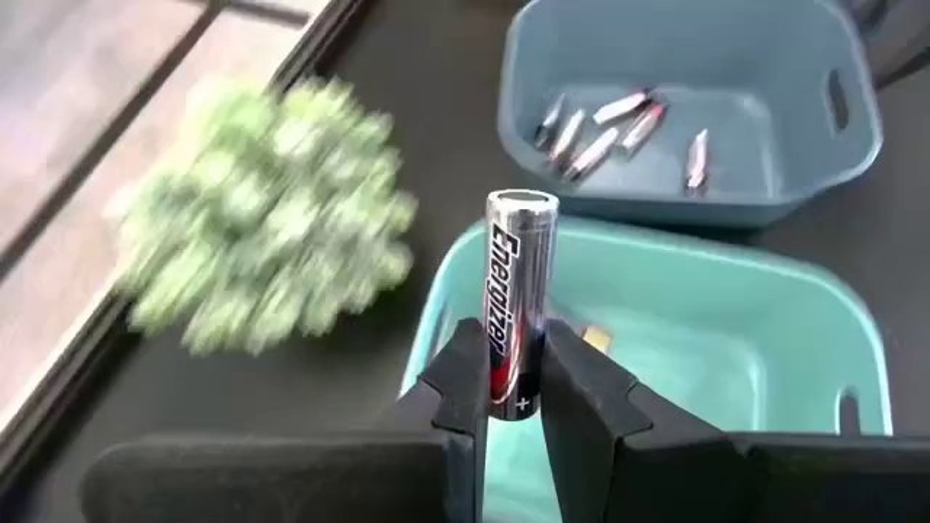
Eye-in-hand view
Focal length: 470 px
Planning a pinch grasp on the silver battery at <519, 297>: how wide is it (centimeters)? I'd estimate 1.2 centimeters.
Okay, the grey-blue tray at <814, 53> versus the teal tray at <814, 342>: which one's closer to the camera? It looks like the teal tray is nearer.
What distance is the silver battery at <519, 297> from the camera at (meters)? 0.094 meters from the camera.
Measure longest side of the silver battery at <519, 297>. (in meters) around 0.048 meters
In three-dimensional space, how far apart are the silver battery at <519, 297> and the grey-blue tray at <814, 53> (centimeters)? The distance is about 34.0 centimeters.
